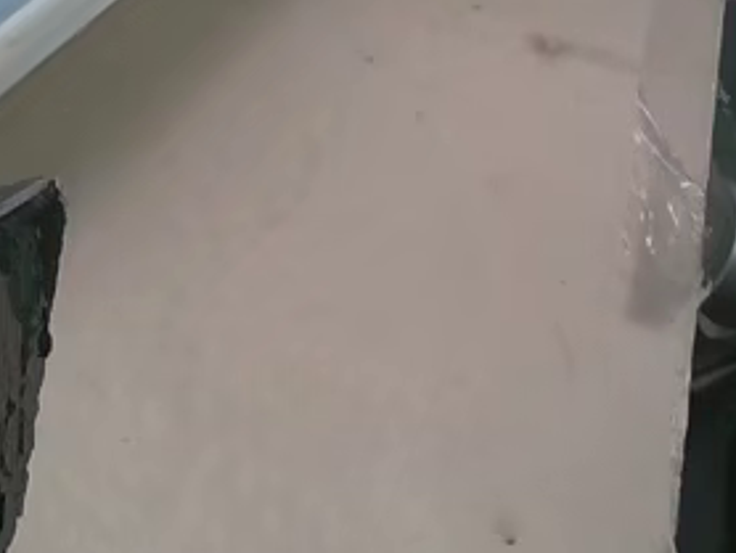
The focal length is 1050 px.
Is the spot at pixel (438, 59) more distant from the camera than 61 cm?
No.
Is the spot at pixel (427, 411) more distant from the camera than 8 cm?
Yes.
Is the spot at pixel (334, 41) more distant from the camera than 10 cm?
Yes.
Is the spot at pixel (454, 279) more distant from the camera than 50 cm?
No.
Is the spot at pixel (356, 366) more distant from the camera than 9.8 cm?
Yes.
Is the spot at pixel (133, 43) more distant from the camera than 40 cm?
No.
